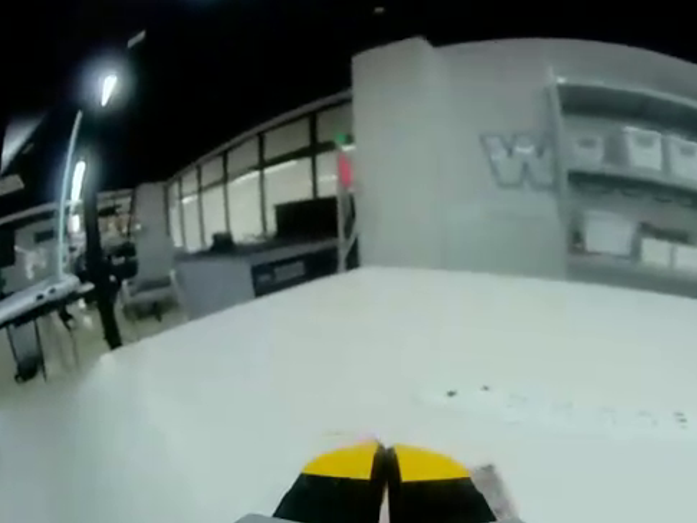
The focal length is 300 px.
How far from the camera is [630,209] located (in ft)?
5.805

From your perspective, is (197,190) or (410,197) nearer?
(410,197)

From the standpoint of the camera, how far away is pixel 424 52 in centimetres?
253.3

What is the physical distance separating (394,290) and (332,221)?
2.759 metres

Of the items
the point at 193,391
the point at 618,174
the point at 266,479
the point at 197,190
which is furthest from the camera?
the point at 197,190

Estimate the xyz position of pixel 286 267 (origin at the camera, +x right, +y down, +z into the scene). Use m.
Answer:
(-0.486, 0.044, 2.372)

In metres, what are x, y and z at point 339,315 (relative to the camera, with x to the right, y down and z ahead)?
(-0.015, 0.094, 0.530)

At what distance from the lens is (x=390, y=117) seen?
2812 mm

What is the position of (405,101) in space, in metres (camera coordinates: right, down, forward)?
(0.528, -1.622, 2.711)

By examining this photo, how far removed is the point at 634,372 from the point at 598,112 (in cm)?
258.5

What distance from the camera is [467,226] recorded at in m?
2.631

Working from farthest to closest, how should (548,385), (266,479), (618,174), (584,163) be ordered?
(584,163) > (618,174) > (548,385) > (266,479)

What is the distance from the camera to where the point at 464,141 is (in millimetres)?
2571

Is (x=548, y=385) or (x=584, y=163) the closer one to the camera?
(x=548, y=385)

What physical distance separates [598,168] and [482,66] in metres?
1.550

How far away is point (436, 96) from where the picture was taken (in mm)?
2589

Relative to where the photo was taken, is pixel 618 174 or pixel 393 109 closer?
pixel 618 174

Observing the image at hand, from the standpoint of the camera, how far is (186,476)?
0.155 meters

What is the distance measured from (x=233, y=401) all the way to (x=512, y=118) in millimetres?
2984

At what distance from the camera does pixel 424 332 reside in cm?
41.2

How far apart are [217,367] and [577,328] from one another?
51.4 centimetres

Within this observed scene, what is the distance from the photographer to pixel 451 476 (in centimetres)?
7.1

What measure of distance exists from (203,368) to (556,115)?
89.10 inches
